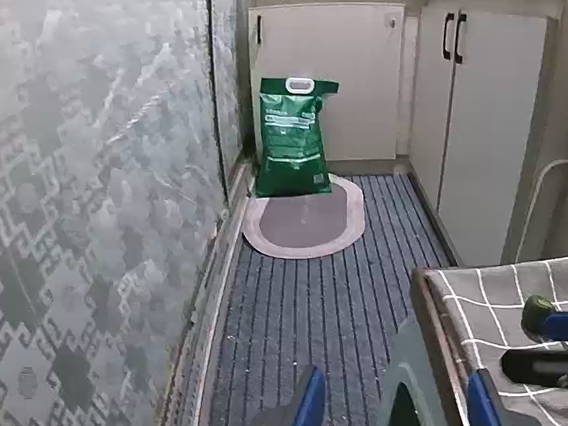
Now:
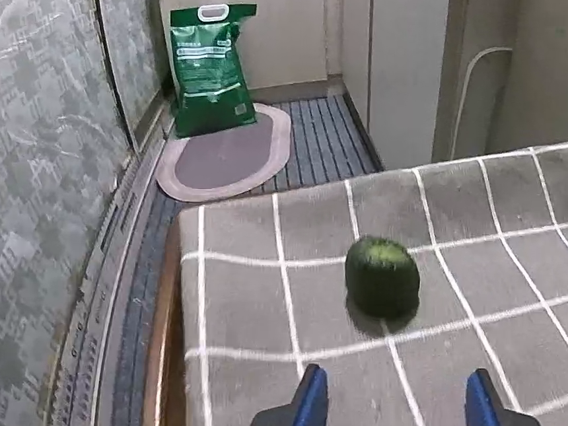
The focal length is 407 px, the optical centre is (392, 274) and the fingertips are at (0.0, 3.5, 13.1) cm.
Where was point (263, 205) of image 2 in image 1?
[472, 274]
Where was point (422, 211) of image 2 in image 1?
[550, 284]
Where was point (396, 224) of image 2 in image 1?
[538, 292]
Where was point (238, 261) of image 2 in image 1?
[472, 302]
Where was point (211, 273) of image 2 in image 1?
[463, 307]
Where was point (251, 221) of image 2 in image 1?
[468, 282]
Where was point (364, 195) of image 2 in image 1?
[522, 274]
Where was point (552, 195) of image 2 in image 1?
out of view
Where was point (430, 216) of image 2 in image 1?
[554, 287]
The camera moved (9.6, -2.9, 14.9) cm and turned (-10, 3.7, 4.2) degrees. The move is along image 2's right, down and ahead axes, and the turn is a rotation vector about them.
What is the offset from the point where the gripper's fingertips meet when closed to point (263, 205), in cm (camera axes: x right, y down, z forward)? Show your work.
Match in image 1: (472, 274)
Lens distortion: small
Without the rotation = (472, 274) rotated by (10, -3.7, -4.2) degrees = (443, 198)
Shift in x = 443 - 263 = 180 px
Pixels from centre = 443 - 392 = 51 px
Depth = (focal length * move right - pixels from centre * move ahead) / shift = (407 * 9.6 - 51 * 14.9) / 180 = (3907.2 - 759.9) / 180 = 3147.3 / 180 = 17.5 cm
Right of the camera ~ -5.8 cm
Down from the camera ~ -3.1 cm
From the fingertips = (right, down, depth) - fingertips = (-5.8, -3.1, 17.5) - (0.0, 3.5, 13.1) = (-5.8, -6.6, 4.4) cm
Between the fingers? no
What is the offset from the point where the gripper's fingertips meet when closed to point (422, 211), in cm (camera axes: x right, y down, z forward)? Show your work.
Match in image 1: (550, 284)
Lens distortion: too large to triangulate
Estimated depth ~ 17.5 cm
Right of the camera = (x - centre x) * depth / focal length = (422 - 392) * 17.5 / 407 = 1.3 cm
Down from the camera = (y - centre y) * depth / focal length = (211 - 274) * 17.5 / 407 = -2.7 cm
From the fingertips = (right, down, depth) - fingertips = (1.3, -2.7, 17.5) - (0.0, 3.5, 13.1) = (1.3, -6.2, 4.4) cm
Between the fingers? no
